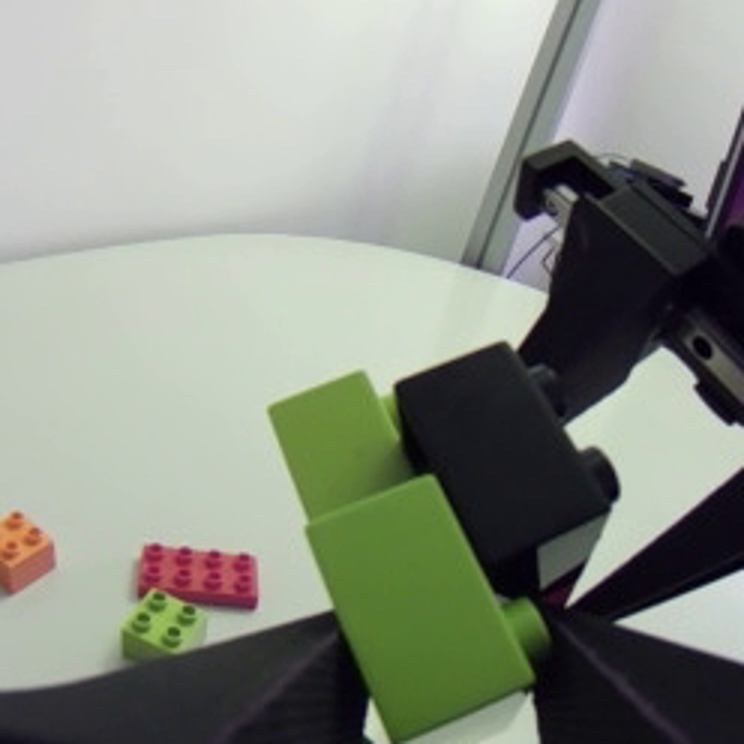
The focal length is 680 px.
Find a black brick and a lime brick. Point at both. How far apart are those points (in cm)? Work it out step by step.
Black brick: pixel (502, 463), depth ≈ 9.9 cm
Lime brick: pixel (415, 562), depth ≈ 9.1 cm
Offset across the image ≈ 1.8 cm
Depth offset = 9.9 - 9.1 = 0.8 cm
Distance = √(offset across the image² + depth offset²) = √(1.8² + 0.8²) = 2.0 cm
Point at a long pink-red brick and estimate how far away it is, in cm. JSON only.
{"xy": [196, 574], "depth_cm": 33.0}
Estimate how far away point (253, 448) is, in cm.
46.0
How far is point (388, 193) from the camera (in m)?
1.151
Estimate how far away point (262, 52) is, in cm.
74.8
